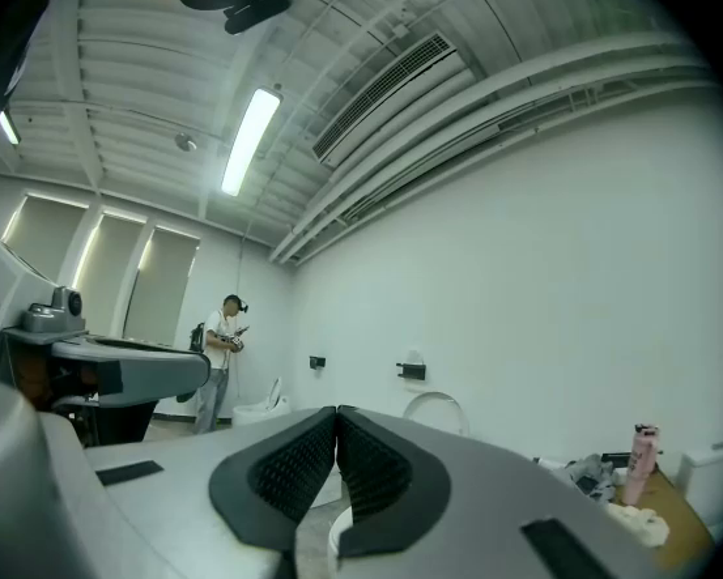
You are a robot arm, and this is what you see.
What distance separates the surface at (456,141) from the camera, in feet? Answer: Maybe 4.3 ft.
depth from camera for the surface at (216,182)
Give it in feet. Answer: It's 6.1 ft away.
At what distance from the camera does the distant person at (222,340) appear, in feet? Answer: I'd estimate 5.4 ft.
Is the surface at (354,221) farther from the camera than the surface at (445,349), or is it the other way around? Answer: The surface at (354,221) is the farther one.
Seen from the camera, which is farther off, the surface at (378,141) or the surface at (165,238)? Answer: The surface at (165,238), by depth.
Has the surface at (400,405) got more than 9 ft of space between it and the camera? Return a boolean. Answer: false
